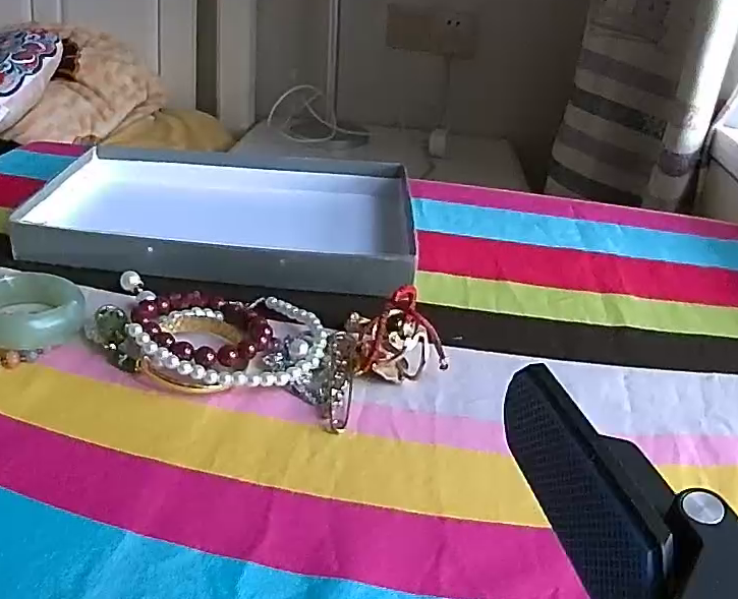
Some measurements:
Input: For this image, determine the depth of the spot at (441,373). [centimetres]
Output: 35.9 centimetres
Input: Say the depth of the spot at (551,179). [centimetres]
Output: 96.9 centimetres
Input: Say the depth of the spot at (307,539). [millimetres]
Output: 253 millimetres
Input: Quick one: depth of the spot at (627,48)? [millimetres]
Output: 814 millimetres
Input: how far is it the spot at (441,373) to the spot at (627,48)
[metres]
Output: 0.692 metres
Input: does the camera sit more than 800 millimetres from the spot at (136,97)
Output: yep
